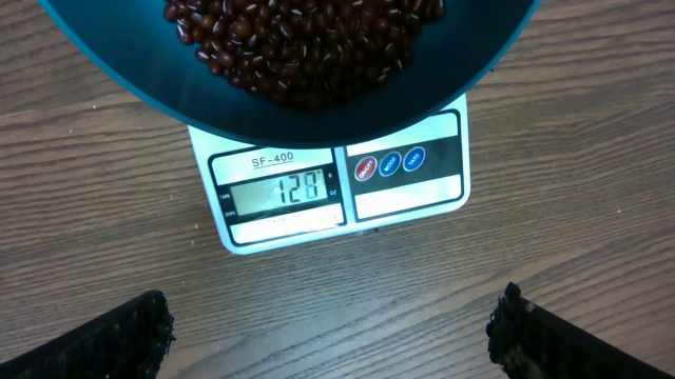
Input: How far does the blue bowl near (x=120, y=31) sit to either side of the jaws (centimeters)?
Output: Roughly 7.4 cm left.
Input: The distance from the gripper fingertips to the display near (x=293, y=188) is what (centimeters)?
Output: I estimate 10.8 cm.
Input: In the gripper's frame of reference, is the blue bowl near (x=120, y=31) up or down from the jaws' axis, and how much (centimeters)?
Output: The gripper should go 7.0 cm up.
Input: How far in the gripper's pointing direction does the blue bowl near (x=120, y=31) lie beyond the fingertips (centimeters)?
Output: Approx. 5.7 cm.
